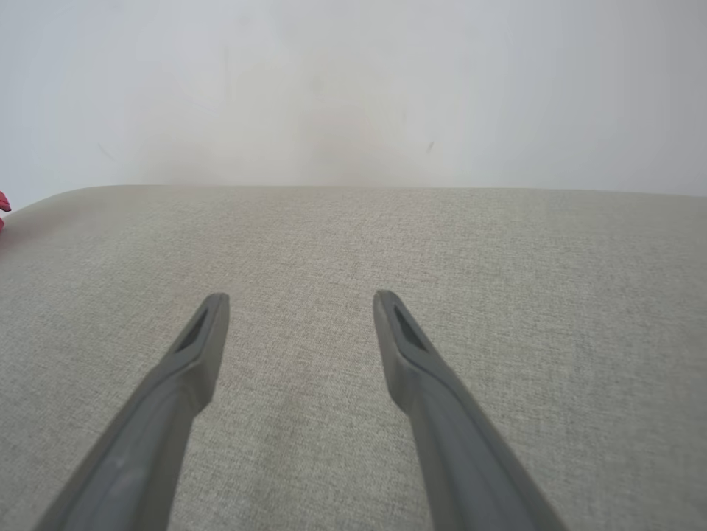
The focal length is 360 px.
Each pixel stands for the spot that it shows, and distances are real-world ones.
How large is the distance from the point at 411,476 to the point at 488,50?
17.53 inches

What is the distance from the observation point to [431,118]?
0.471 m

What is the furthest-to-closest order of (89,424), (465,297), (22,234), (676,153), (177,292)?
(676,153)
(22,234)
(177,292)
(465,297)
(89,424)

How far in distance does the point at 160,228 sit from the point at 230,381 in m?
0.214

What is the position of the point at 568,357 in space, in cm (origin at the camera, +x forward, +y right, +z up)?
(16.0, 9.2, -3.9)

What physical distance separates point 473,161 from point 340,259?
31.5 cm

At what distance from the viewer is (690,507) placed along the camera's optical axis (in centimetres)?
11.0

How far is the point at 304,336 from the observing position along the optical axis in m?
0.181

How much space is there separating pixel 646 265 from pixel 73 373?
1.048 ft

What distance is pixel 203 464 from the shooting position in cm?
13.0

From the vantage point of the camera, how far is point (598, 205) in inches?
11.48

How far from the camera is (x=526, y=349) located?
16.5cm

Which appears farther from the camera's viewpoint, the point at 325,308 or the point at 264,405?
the point at 325,308

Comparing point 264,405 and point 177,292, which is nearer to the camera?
point 264,405

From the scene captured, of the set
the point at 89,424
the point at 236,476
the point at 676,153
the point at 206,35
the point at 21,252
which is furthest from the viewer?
the point at 206,35

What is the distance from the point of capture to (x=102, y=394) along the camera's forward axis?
161 mm

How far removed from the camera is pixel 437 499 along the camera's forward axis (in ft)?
0.214

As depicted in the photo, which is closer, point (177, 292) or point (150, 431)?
point (150, 431)

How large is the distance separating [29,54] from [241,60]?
437 millimetres

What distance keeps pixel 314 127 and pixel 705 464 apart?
501 millimetres

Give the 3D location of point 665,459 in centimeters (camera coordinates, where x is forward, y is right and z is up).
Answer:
(12.2, 10.5, -6.5)

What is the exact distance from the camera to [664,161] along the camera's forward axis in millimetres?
425

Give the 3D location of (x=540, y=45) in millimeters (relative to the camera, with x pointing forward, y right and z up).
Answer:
(406, 193, 228)
